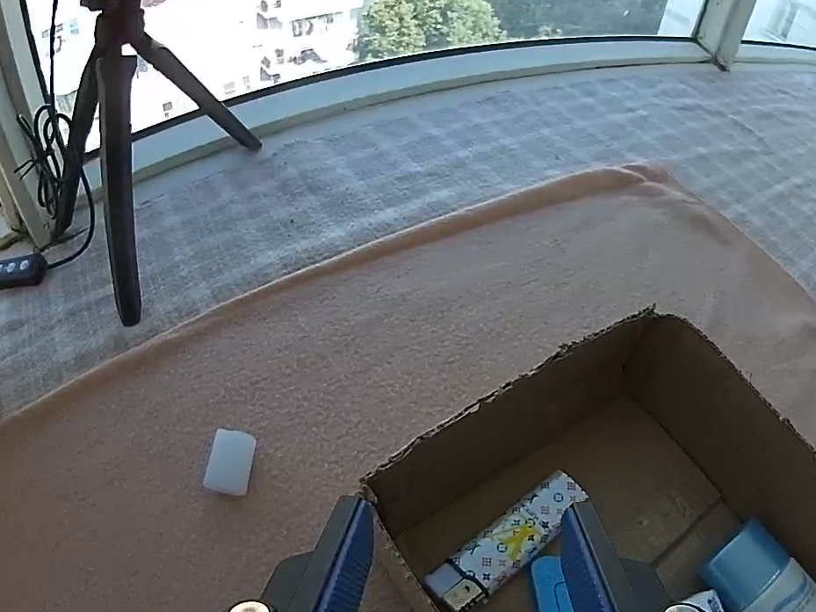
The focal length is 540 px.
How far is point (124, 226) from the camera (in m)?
0.261
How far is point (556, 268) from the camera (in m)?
0.345
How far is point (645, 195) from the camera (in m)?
0.409
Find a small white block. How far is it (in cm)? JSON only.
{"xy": [230, 463], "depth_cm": 23.1}
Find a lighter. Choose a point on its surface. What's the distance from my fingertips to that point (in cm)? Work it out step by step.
Where the fingertips would meet: at (466, 510), depth ~ 13.1 cm
Lighter: at (509, 551), depth ~ 21.7 cm
Ahead = object depth - fingertip depth = 21.7 - 13.1 = 8.6 cm
Right of the fingertips ~ 1.8 cm
Down from the fingertips ~ 4.1 cm
Straight-line distance = sqrt(ahead**2 + right**2 + down**2) = sqrt(8.6**2 + 1.8**2 + 4.1**2) = 9.7 cm
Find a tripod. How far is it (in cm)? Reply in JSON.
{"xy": [121, 140], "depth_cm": 24.1}
